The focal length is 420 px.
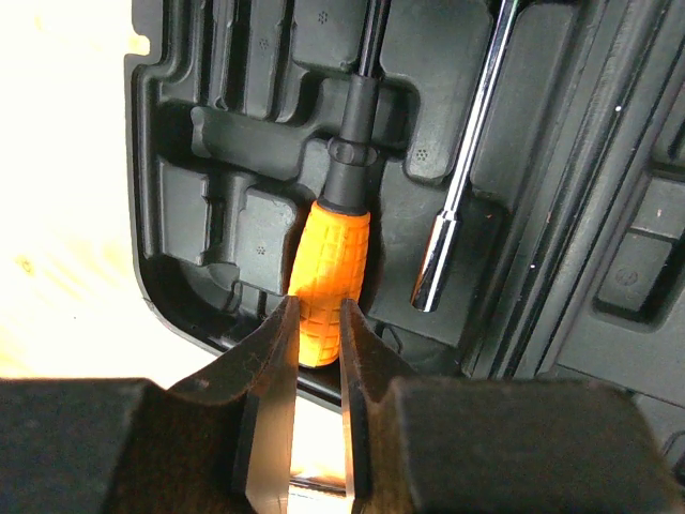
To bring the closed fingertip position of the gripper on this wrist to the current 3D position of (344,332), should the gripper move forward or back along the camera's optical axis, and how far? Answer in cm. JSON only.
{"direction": "back", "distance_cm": 3.7}

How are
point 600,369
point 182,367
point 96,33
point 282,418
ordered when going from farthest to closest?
point 182,367 → point 96,33 → point 600,369 → point 282,418

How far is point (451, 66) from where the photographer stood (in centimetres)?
11.1

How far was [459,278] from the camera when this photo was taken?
133 mm

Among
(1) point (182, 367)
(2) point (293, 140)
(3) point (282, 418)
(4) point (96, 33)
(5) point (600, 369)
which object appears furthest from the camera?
(1) point (182, 367)

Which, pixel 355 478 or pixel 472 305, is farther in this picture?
pixel 472 305

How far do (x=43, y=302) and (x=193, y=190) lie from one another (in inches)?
6.74

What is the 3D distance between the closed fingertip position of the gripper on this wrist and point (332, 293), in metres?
0.014

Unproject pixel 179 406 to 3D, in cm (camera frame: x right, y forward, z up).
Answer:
(-1.6, 4.0, -1.5)

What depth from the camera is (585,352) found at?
11.6 centimetres

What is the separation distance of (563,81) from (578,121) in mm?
10

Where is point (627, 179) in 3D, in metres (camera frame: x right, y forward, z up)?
(0.071, 0.101, 0.018)

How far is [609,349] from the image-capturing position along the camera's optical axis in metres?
0.115

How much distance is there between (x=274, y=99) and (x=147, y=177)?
60 millimetres

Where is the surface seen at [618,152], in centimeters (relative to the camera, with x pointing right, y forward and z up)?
(6.6, 9.8, 2.4)

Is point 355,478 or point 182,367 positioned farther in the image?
point 182,367

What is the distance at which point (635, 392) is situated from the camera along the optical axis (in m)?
0.119

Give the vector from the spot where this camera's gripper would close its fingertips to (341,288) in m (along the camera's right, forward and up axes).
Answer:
(0.007, -0.012, 0.008)

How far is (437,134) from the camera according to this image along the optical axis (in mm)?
118

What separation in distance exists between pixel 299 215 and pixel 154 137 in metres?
0.062

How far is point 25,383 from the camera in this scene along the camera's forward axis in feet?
0.111

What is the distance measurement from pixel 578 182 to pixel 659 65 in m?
0.029

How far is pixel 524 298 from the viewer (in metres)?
0.116

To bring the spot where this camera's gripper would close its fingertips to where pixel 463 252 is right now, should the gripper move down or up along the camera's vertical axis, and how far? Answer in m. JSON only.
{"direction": "up", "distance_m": 0.020}

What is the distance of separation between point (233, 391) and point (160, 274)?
4.76 inches

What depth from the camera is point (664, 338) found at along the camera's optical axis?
4.31 inches
